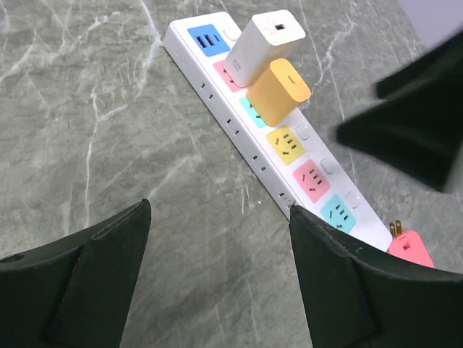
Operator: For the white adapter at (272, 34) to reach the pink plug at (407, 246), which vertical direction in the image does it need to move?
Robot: Down.
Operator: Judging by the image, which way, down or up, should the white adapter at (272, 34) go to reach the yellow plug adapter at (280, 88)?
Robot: Down.
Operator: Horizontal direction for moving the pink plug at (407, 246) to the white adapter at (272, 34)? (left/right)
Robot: Left.
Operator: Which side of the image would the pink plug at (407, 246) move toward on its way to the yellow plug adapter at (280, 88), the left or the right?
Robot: Left.
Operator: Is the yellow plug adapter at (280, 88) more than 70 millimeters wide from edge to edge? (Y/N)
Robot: N.
